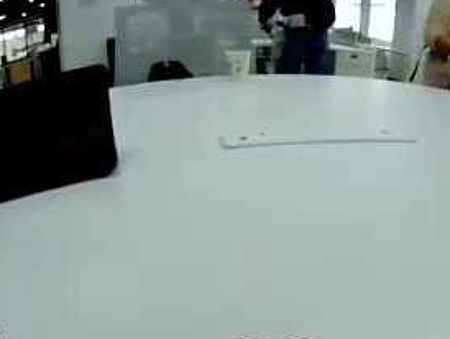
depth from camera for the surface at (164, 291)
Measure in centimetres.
It's 21.8 centimetres away.
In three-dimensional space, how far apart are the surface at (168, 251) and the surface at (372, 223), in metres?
Straight line: 0.175 metres.
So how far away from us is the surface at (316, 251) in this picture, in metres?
I'd estimate 0.252 metres.
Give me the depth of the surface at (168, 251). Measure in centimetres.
It's about 26.0 centimetres away.
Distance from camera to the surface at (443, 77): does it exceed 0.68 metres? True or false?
true
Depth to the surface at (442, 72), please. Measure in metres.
Looks like 1.278 metres.
